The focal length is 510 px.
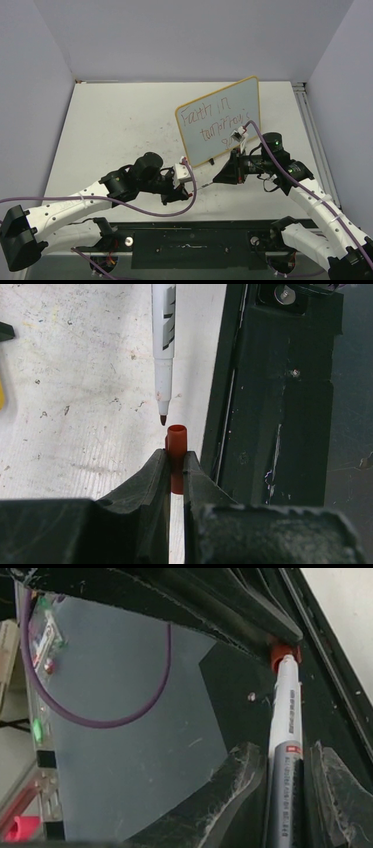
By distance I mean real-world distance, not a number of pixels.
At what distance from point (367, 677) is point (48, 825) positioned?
1.890ft

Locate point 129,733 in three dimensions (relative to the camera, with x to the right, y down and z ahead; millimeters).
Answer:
(-68, 32, 669)

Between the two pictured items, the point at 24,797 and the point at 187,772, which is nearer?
the point at 187,772

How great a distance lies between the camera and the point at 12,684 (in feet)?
8.676

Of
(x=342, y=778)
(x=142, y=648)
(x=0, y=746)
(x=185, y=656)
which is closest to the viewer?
(x=342, y=778)

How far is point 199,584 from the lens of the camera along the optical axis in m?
0.214

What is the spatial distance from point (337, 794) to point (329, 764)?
2.0 centimetres

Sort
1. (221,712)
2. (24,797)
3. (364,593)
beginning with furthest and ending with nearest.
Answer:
(24,797)
(221,712)
(364,593)

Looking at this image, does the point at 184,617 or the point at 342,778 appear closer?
the point at 342,778

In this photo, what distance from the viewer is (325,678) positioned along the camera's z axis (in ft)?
1.328

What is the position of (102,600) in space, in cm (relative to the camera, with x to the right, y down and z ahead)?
(-3.2, -4.3, 21.0)

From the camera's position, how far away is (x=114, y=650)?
0.734m

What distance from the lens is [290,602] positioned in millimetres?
453

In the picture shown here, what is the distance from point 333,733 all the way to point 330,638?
80 millimetres

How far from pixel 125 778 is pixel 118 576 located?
0.478 m

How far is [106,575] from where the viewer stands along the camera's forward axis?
203 millimetres

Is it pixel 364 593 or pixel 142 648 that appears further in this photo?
pixel 142 648

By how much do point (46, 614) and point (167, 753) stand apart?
49.4 centimetres

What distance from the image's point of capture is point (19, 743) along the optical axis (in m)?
2.804

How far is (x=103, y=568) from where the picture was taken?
200 millimetres

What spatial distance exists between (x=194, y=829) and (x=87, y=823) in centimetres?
67.6

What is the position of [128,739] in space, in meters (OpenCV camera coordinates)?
(-0.070, 0.039, 0.671)

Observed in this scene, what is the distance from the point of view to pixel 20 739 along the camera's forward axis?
281.6 cm
